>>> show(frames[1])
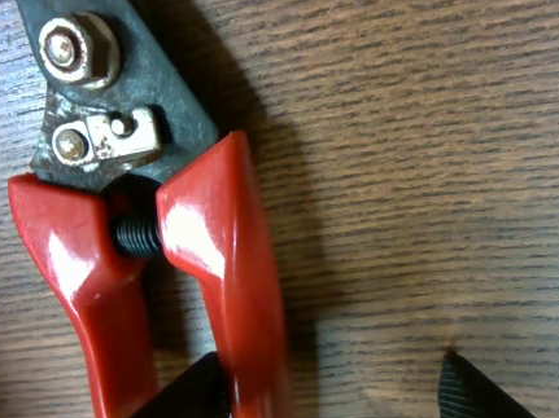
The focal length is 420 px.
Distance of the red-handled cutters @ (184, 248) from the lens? 7.6 cm.
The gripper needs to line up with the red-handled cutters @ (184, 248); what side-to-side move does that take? Left by 2.7 cm.
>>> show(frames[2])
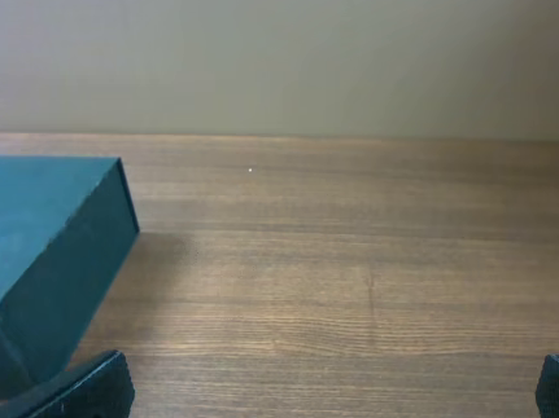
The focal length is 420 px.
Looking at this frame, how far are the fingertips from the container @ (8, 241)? 27.1 cm.
